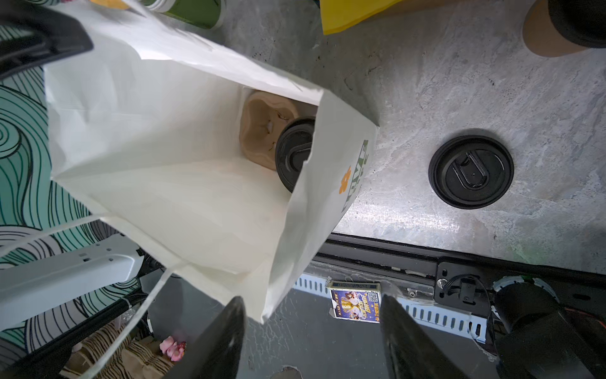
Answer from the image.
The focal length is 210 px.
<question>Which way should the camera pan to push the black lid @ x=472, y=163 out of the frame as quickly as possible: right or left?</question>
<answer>Left</answer>
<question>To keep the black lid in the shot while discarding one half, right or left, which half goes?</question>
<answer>Left</answer>
